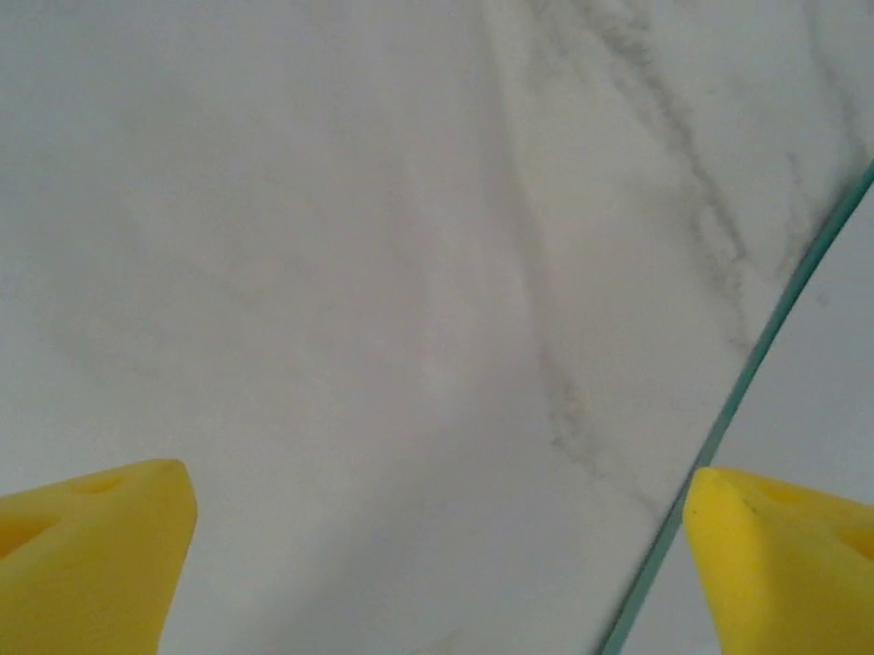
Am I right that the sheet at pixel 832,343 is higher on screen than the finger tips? yes
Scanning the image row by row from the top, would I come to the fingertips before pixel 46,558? yes
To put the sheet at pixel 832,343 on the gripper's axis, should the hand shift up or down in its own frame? down
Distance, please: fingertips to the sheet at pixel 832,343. 8.9 inches
